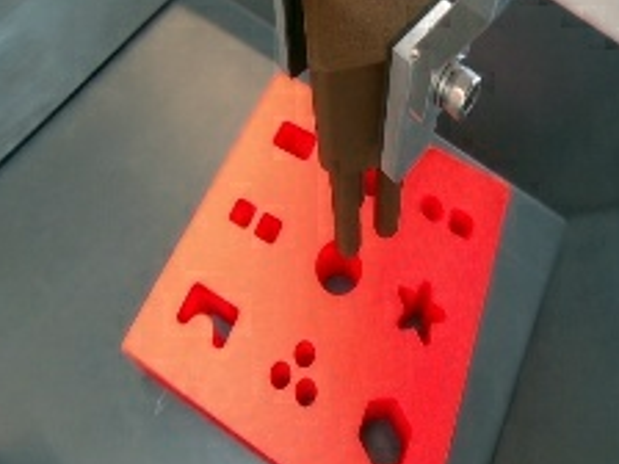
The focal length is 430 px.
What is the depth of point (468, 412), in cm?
34.0
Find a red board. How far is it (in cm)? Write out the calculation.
Location: (241, 324)
Edge pixels: (190, 221), (466, 373)
Size in pixels = sqrt((466 - 190)**2 + (373 - 221)**2) = 315 px
Real size ~ 23.1 cm
Depth = focal length * real size / size in pixels = 430 * 23.1 / 315 = 31.5 cm
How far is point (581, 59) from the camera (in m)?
0.329
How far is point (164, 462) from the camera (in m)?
0.325
